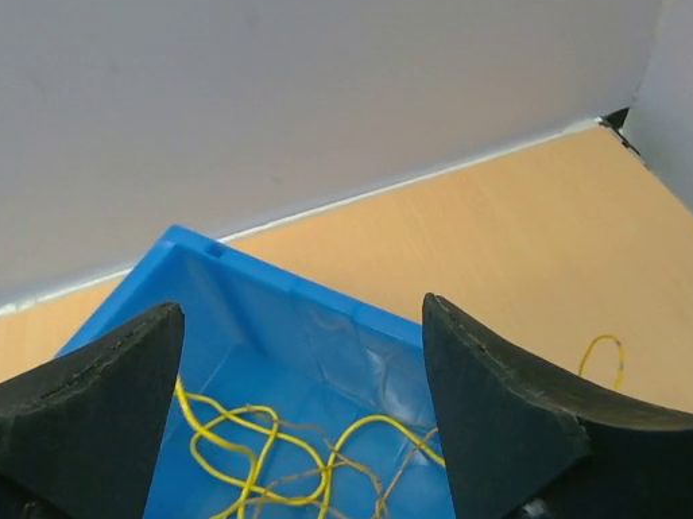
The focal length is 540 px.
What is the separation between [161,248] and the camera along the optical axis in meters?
0.289

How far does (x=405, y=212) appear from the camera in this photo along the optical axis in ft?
1.423

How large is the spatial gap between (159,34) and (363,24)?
0.419 ft

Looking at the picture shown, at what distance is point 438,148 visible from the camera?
440mm

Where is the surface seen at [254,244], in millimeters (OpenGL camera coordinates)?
(-76, 12, -435)

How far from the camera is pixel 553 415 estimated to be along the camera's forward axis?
0.070 meters

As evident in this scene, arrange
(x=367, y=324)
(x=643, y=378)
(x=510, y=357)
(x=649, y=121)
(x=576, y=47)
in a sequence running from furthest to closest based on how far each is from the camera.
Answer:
1. (x=649, y=121)
2. (x=576, y=47)
3. (x=643, y=378)
4. (x=367, y=324)
5. (x=510, y=357)

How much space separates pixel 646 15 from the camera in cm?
39.8

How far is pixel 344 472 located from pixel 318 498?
0.020 meters

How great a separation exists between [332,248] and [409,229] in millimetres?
62

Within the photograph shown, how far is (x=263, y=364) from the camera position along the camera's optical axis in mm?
359

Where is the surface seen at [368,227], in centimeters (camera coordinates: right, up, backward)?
(1.7, 2.6, -42.9)

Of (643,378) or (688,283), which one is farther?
(688,283)

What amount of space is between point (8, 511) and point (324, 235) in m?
0.369

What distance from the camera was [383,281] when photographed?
39.4cm

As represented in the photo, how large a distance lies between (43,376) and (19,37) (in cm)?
27.7

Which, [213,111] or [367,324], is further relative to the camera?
[213,111]

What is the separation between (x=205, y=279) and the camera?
0.301 meters

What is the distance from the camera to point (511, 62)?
1.300 ft

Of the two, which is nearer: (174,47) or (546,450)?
(546,450)

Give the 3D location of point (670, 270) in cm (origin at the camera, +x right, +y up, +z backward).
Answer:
(21.8, -0.7, -36.7)

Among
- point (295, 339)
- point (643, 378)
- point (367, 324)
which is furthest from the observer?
point (643, 378)

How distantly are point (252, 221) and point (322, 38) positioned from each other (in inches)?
6.38
